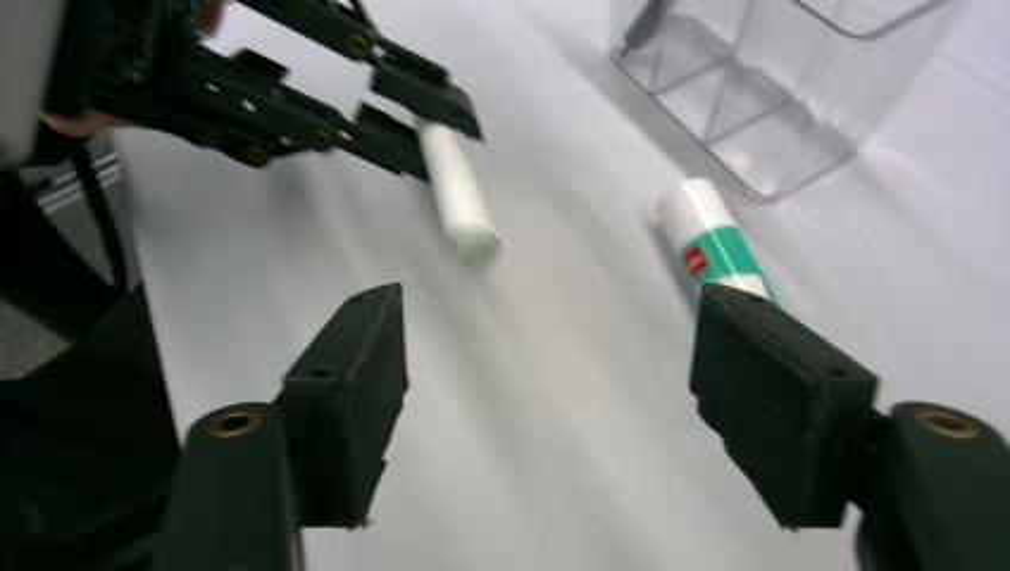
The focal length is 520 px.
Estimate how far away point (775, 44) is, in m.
0.182
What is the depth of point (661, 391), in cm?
20.0
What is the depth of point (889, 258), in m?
0.215
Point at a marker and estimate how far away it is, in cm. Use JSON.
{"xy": [472, 234], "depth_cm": 15.4}
